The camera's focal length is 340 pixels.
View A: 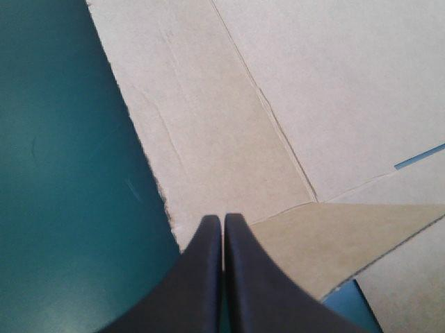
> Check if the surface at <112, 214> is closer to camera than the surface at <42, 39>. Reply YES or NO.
YES.
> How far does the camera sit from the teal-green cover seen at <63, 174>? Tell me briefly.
Somewhere near 21.4 centimetres.
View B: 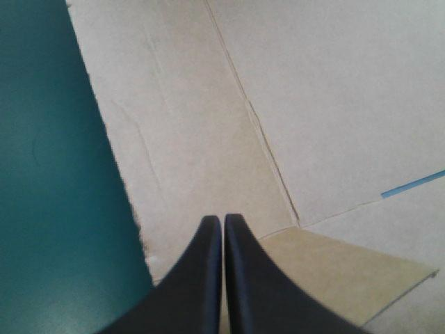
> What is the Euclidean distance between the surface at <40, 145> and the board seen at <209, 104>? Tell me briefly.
Roughly 11.0 centimetres.
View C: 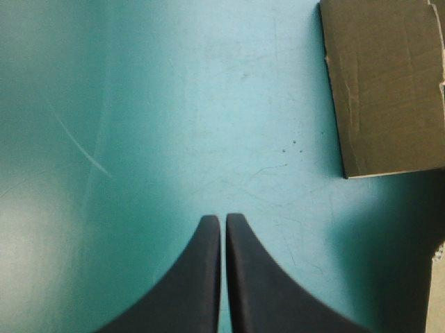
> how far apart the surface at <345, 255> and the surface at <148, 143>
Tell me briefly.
About 20.0 centimetres.
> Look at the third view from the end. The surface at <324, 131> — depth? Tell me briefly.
22.2 centimetres from the camera.
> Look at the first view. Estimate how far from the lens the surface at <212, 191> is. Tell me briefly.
Depth: 21.0 centimetres.
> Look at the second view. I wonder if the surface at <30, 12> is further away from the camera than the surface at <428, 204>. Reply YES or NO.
YES.
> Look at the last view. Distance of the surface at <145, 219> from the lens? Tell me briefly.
28.2 centimetres or so.
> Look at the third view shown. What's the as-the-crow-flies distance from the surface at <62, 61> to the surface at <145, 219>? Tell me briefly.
It's about 14.5 centimetres.
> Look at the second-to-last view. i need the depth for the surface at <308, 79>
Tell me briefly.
The depth is 22.7 centimetres.
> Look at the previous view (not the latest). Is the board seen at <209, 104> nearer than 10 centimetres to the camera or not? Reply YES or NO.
NO.
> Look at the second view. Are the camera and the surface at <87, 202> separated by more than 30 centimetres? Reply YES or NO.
NO.
